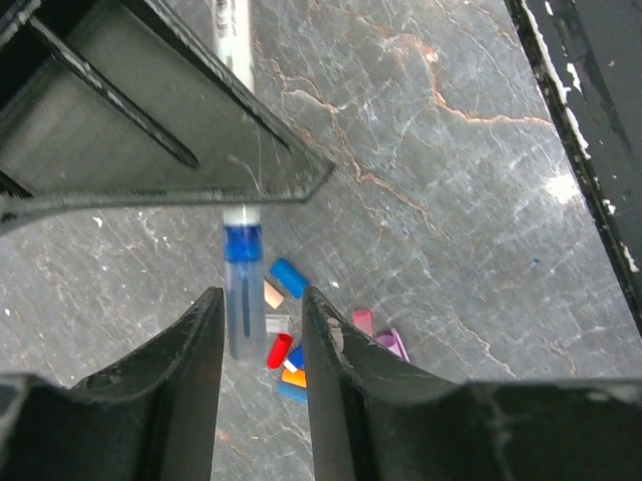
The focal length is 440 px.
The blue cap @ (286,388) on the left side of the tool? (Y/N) N
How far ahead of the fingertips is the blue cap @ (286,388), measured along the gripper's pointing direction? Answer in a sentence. The forward offset of the blue cap @ (286,388) from the gripper's fingertips along the gripper's pointing direction is 0.051 m.
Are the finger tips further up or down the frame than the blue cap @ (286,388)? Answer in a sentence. In the frame, the finger tips appear further up.
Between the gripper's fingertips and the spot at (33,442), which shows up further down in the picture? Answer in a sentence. In the picture, the spot at (33,442) appears further down.
